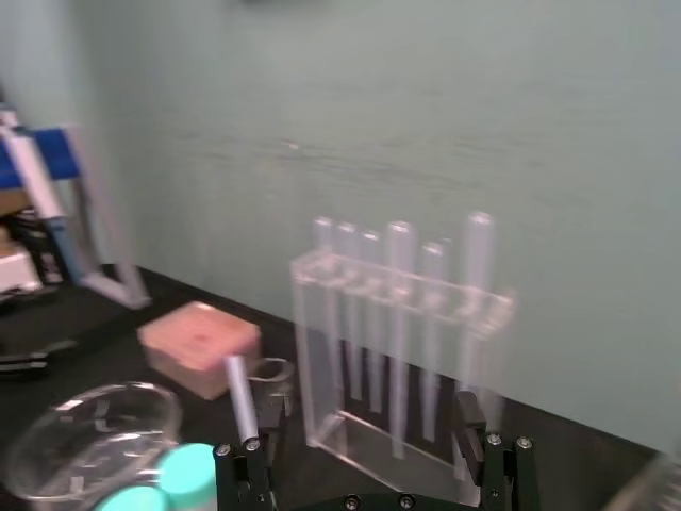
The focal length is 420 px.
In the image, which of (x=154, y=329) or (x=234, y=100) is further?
(x=234, y=100)

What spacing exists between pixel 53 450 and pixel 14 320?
47.0 centimetres

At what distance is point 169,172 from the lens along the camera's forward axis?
1.107 meters

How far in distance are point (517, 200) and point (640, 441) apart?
41.5cm

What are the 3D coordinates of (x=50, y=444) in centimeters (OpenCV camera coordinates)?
(-19.6, 12.1, 27.6)

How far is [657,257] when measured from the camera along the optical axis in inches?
21.17

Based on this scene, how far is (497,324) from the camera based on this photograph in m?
0.255

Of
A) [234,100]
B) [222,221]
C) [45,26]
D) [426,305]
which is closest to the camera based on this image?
[426,305]

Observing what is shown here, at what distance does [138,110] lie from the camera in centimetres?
108.7

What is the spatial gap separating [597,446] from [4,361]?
0.523 m

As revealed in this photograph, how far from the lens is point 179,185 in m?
1.104

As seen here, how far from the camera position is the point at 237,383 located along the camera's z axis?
24.3 centimetres

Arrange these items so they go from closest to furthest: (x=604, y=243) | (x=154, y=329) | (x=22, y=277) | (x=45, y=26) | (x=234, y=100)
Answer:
(x=154, y=329) → (x=604, y=243) → (x=234, y=100) → (x=45, y=26) → (x=22, y=277)

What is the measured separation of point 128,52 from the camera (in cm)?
102.5

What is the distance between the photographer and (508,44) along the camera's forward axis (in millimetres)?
551

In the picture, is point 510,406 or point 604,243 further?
point 604,243

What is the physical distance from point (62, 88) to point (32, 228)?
20.98 inches

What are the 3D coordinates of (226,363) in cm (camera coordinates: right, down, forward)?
(-13.1, 11.2, 46.1)

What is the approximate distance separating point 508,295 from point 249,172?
0.594 m

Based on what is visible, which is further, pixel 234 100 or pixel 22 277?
pixel 22 277

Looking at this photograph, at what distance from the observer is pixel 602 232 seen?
56.5 cm

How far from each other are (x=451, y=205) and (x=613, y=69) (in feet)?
0.898

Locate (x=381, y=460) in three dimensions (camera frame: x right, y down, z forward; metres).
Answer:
(0.033, 0.176, 0.370)
